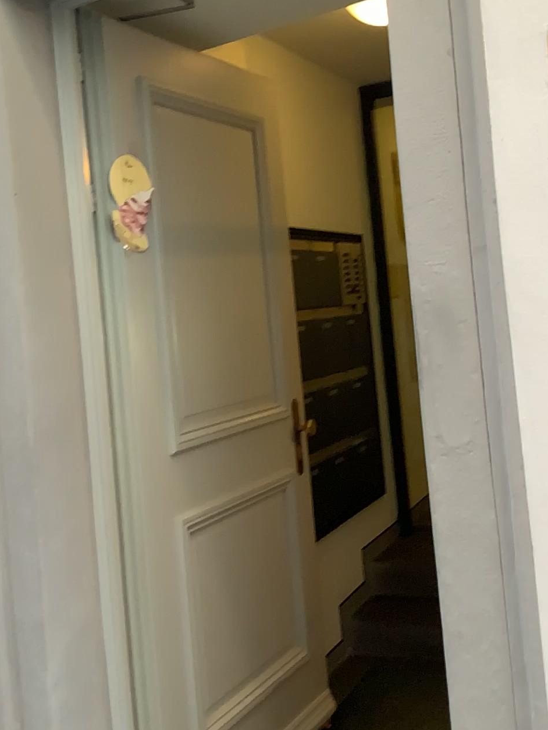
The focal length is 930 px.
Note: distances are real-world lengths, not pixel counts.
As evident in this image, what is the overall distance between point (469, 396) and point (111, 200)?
1272mm

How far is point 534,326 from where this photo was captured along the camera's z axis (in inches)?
57.5

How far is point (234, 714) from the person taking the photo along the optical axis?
2.88 metres

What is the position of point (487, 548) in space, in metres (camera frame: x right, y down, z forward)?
(0.35, 0.30, 1.57)

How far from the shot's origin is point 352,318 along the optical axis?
431 centimetres

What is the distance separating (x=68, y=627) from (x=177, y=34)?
170 cm

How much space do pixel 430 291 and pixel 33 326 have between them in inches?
42.9

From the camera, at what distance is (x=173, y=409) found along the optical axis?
2659mm

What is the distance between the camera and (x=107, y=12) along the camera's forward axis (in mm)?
2485

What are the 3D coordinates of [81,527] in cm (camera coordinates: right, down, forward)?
(-48, 40, 237)

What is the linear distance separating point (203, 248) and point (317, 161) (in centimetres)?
157

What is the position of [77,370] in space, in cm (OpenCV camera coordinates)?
(-50, 1, 237)

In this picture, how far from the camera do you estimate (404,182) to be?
1.61 m

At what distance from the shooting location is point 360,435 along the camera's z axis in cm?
432

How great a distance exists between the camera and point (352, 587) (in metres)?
4.24

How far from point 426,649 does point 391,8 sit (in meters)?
2.96

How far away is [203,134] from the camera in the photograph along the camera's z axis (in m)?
2.89

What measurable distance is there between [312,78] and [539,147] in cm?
304
